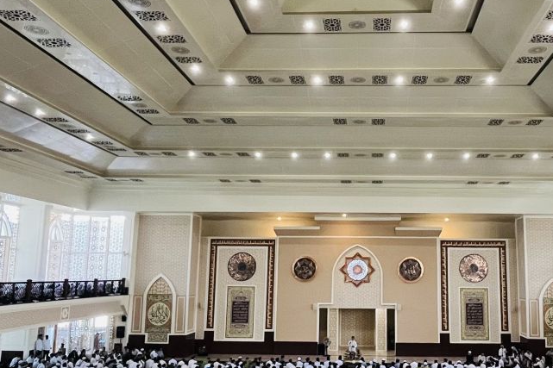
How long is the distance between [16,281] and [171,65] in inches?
359

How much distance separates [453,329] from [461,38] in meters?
11.6

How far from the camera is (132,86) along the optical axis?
9.99 m

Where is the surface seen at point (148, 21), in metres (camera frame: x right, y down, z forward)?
(-1.73, -2.26, 7.96)

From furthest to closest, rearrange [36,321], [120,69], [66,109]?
[36,321] > [66,109] > [120,69]

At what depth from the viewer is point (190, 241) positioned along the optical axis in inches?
697

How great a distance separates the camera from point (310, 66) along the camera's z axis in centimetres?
934

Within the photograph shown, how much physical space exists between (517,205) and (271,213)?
24.1ft

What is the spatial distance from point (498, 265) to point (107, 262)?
1257cm

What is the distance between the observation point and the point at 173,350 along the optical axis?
1742cm

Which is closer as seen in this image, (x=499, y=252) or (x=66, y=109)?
(x=66, y=109)

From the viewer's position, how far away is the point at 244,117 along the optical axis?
11437mm

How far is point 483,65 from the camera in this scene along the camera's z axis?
887 centimetres

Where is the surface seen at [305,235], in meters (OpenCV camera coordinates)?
(1.02, 1.71, 18.54)

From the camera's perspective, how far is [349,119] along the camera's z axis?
11.3 metres

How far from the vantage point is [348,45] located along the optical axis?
9.05 meters

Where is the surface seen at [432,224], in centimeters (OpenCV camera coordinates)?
(513, 133, 1778)

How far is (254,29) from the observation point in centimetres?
915

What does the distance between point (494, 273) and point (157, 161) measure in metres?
11.1

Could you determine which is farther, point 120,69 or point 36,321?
point 36,321

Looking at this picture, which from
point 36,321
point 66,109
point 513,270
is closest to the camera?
point 66,109

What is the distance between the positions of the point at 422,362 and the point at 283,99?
9802 mm

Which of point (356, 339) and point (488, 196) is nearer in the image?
point (488, 196)
